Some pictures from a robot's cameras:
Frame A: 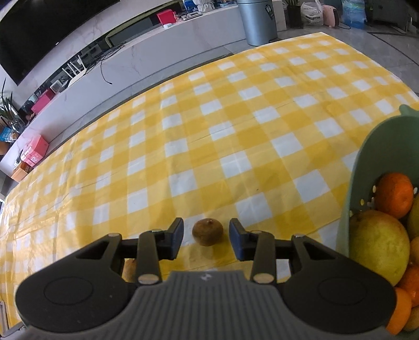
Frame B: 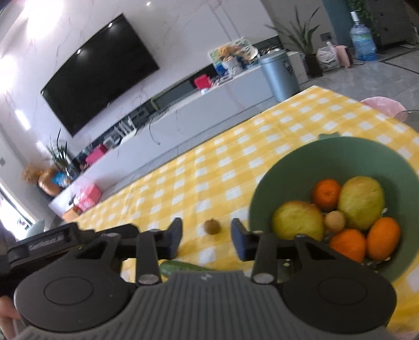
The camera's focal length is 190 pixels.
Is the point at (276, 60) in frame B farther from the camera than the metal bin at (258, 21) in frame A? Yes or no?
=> yes
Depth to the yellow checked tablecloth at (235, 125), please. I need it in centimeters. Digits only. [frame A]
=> 23.2
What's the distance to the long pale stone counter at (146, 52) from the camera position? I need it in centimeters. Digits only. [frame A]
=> 118.1
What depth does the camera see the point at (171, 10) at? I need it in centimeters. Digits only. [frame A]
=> 116.4
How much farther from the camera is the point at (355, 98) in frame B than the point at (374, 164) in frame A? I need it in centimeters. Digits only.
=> 91.5
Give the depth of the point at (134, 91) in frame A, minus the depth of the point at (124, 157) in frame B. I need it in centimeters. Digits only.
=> -51.1
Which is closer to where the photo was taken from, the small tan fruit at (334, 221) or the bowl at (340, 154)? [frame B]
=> small tan fruit
